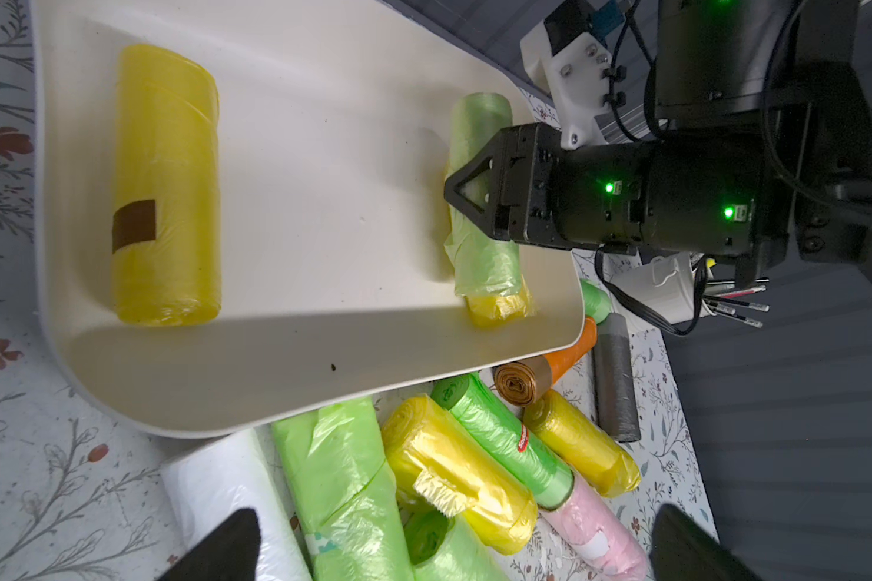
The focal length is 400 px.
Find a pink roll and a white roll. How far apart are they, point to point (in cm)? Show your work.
Pink roll: at (584, 521), depth: about 34.0 cm
White roll: at (219, 480), depth: about 17.5 cm
Gap in the image plane: about 24.0 cm
Depth gap = 34.0 - 17.5 = 16.5 cm
Total distance = sqrt(gap in the image plane^2 + depth gap^2) = sqrt(24.0^2 + 16.5^2) = 29.1 cm
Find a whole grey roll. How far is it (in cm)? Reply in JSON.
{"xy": [615, 397], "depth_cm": 46.5}
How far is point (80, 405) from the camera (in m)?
0.18
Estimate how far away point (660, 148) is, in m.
0.20
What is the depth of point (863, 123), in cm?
14.5
